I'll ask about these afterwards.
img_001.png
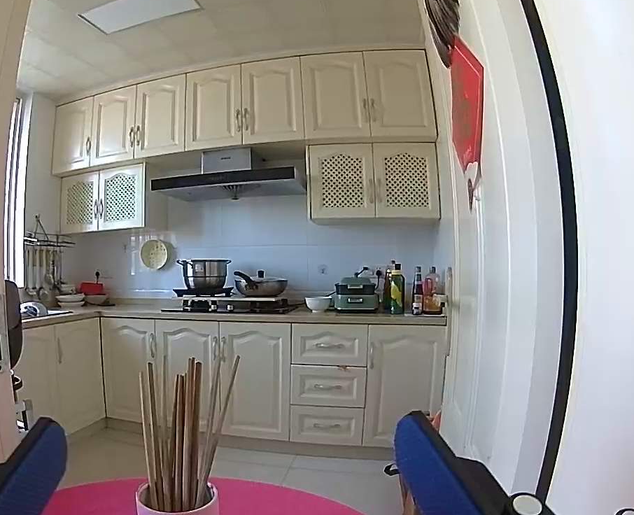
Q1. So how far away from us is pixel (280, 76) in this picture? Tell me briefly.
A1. Depth: 2.43 m.

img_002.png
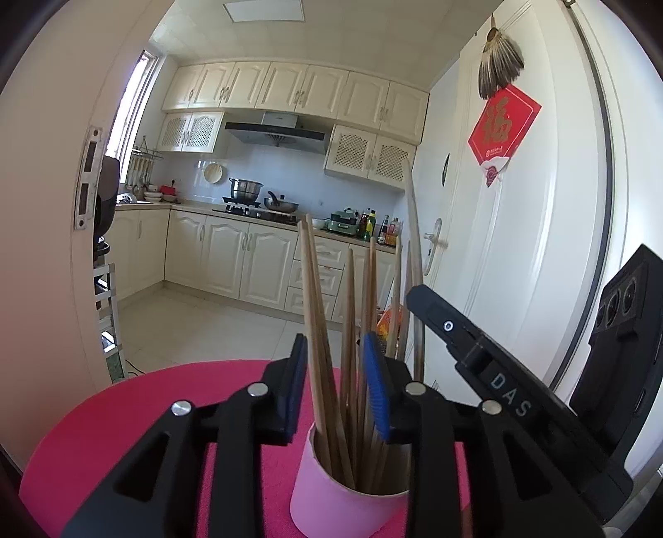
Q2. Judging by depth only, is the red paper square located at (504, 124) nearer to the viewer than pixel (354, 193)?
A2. yes

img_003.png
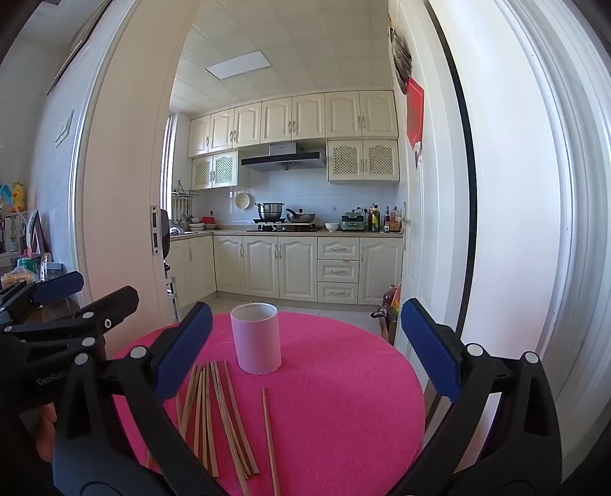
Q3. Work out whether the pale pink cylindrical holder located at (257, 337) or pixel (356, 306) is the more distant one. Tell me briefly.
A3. The farther one is pixel (356, 306).

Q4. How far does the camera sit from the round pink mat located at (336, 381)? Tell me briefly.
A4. I'd say 0.33 m.

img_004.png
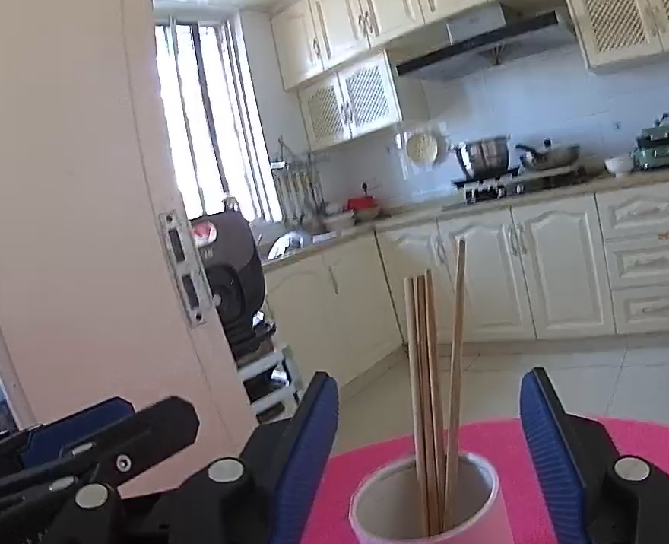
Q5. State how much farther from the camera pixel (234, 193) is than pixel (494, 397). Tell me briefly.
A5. That's about 0.92 m.

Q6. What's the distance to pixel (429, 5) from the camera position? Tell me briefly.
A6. It's roughly 2.12 m from the lens.

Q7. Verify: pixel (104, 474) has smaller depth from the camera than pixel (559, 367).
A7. yes

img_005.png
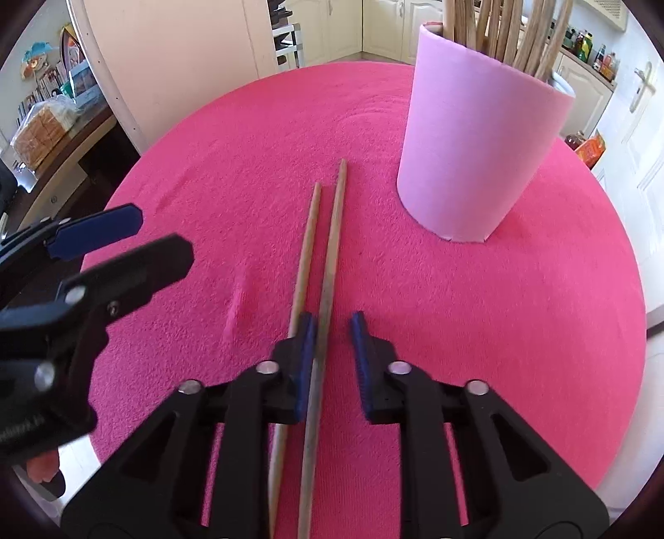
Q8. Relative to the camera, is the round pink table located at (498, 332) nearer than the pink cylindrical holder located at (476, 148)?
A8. no

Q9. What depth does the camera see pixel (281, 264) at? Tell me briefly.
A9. Its depth is about 0.15 m.

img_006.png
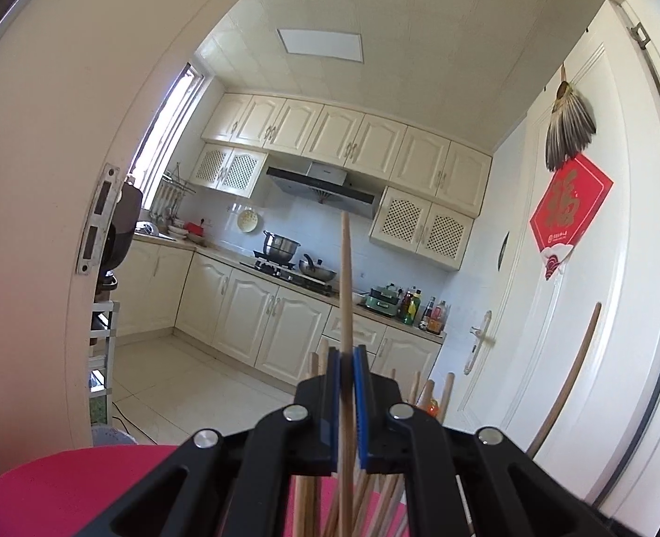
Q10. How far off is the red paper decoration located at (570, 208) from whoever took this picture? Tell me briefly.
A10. Looks like 0.55 m.

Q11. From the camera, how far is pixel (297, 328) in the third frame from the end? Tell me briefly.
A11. About 2.12 m.

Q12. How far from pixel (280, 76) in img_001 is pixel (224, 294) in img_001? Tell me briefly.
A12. Looks like 1.37 m.

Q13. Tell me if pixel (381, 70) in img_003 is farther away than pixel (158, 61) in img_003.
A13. yes

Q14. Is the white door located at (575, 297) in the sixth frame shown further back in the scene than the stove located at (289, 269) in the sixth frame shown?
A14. no

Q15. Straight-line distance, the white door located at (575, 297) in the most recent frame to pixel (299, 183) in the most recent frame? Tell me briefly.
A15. Around 2.06 m.

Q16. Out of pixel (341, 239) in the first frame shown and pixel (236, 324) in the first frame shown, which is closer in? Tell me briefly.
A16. Pixel (236, 324) in the first frame shown is nearer.

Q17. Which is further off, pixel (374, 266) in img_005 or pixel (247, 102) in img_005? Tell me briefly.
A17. Pixel (247, 102) in img_005 is further away.

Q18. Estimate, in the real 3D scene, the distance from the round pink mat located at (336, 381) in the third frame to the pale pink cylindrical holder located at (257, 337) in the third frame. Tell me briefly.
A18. Around 0.15 m, point to point.

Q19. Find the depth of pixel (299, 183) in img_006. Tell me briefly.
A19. Maybe 2.22 m.

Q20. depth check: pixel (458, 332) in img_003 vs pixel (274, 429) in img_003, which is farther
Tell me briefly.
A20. That would be pixel (458, 332) in img_003.

